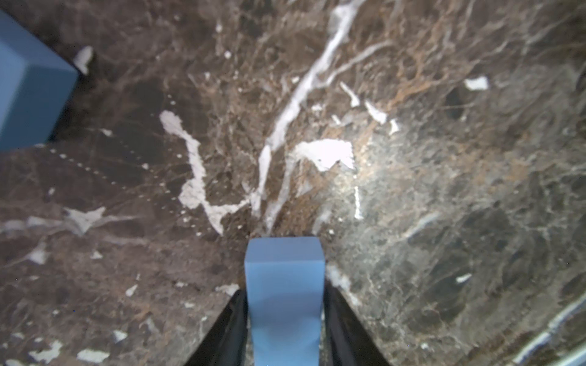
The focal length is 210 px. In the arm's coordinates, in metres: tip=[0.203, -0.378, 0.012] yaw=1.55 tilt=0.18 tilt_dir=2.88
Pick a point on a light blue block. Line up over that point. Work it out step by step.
Light blue block: pixel (283, 262)
Going straight down, the gripper lands at: (286, 298)
Offset right in the image ≈ -0.002 m
Offset up in the image ≈ 0.029 m
Image right, in the arm's axes = (cos(yaw), sin(yaw)) = (cos(1.55), sin(1.55)) = (0.021, 1.000)
Image up, in the arm's axes = (-sin(yaw), cos(yaw)) = (-1.000, 0.021)
Move = offset right × image right + offset up × image up = -0.002 × (0.021, 1.000) + 0.029 × (-1.000, 0.021) = (-0.029, -0.001) m
Target = tip + move = (0.203, -0.378) + (-0.029, -0.001) = (0.174, -0.379) m
Length of the move = √((-0.029)² + (-0.001)²) = 0.029 m
Lined up already (within 0.02 m)? 0.029 ≥ 0.02, so no
